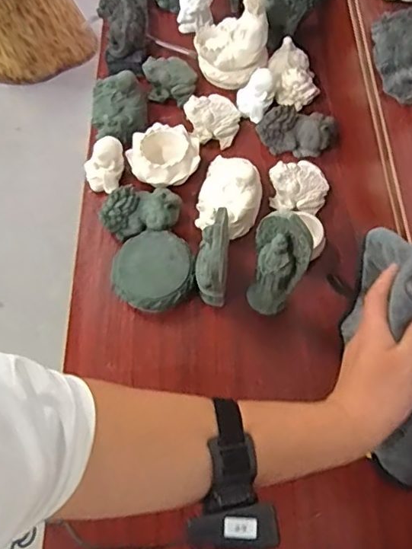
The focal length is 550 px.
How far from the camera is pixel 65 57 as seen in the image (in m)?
2.13

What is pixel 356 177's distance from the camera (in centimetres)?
81.1

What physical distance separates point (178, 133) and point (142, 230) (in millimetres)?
168

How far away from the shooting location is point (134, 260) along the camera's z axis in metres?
0.75

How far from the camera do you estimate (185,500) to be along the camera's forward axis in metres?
0.44

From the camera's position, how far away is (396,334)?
498 millimetres

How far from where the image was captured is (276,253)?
0.64 metres

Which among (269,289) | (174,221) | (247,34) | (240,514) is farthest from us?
(247,34)

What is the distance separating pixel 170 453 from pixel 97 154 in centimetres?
50.5

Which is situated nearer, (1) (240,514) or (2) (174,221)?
(1) (240,514)

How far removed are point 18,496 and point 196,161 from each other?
1.897 feet

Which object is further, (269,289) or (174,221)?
(174,221)

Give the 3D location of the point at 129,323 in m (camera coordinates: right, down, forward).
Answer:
(-0.105, 0.066, 0.747)

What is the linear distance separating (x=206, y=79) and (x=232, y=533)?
0.73m

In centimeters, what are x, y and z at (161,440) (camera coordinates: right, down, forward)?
(-3.6, 13.3, 44.6)

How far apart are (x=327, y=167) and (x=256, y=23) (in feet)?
0.82

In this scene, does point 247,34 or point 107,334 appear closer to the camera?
point 107,334

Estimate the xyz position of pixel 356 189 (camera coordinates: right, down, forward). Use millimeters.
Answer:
(219, -125, 795)

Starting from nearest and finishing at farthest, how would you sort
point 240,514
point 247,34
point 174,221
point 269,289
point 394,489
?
point 240,514 → point 394,489 → point 269,289 → point 174,221 → point 247,34

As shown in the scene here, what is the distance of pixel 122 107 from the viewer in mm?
855

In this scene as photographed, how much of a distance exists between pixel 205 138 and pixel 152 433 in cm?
53.9

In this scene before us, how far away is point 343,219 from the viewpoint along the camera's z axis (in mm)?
794

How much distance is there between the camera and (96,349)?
72.9cm
